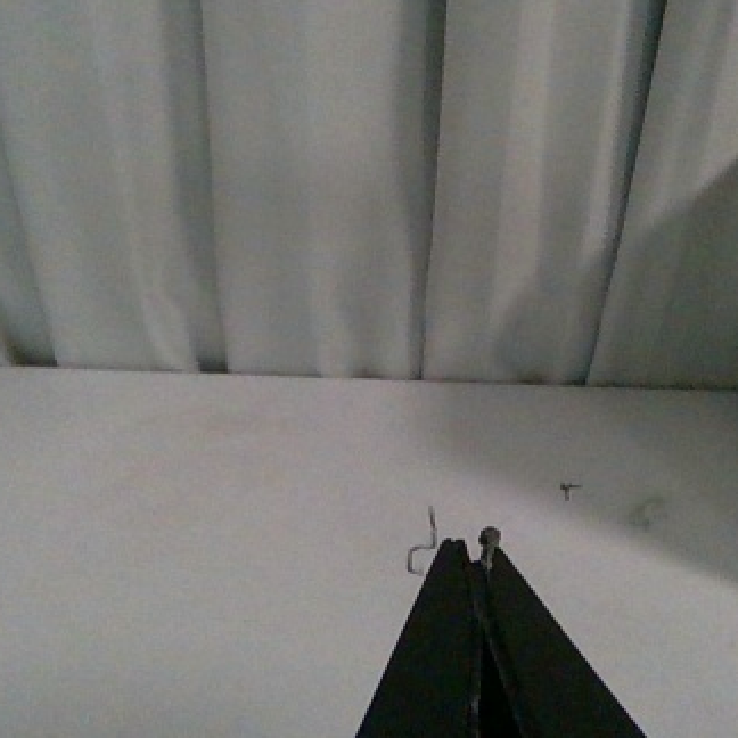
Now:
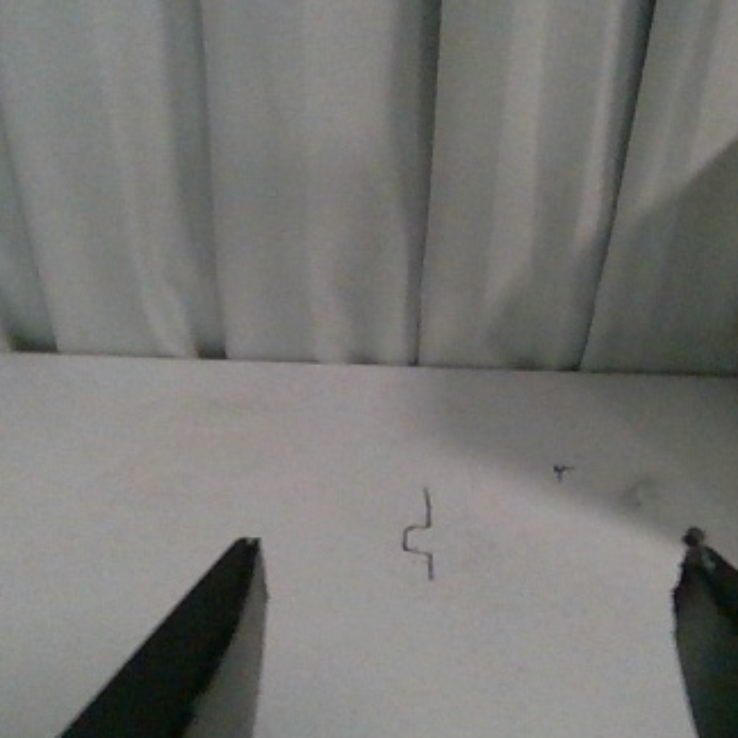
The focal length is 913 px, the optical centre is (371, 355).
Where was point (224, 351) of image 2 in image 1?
[225, 365]
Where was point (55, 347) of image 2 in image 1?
[55, 361]
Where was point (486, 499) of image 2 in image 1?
[492, 519]
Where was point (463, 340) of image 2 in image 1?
[468, 354]
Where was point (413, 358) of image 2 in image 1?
[417, 372]
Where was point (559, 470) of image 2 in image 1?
[565, 488]
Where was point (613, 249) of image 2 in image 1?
[621, 262]
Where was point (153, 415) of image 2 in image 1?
[154, 431]
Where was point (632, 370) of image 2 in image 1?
[639, 384]
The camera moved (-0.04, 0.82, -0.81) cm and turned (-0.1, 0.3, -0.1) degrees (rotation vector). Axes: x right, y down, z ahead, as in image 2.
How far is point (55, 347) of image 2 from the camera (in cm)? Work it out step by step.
In image 1: (55, 361)
Lens distortion: small
Without the rotation = (55, 361) rotated by (0.1, -0.3, 0.1) degrees = (50, 359)
Shift in y = 359 - 347 = 12 px
Pixels from centre = 359 - 355 = 4 px
Depth = (focal length * move down - pixels from centre * move ahead) / shift = (913 * 0.82 - 4 * (-0.81)) / 12 = (748.66 - (-3.24)) / 12 = 751.9 / 12 = 62.7 cm
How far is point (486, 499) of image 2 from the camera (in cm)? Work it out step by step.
In image 1: (492, 519)
Lens distortion: small
Without the rotation = (492, 519) rotated by (0.1, -0.3, 0.1) degrees = (487, 517)
Shift in y = 517 - 499 = 18 px
Pixels from centre = 517 - 355 = 162 px
Depth = (focal length * move down - pixels from centre * move ahead) / shift = (913 * 0.82 - 162 * (-0.81)) / 18 = (748.66 - (-131.22)) / 18 = 879.88 / 18 = 48.9 cm
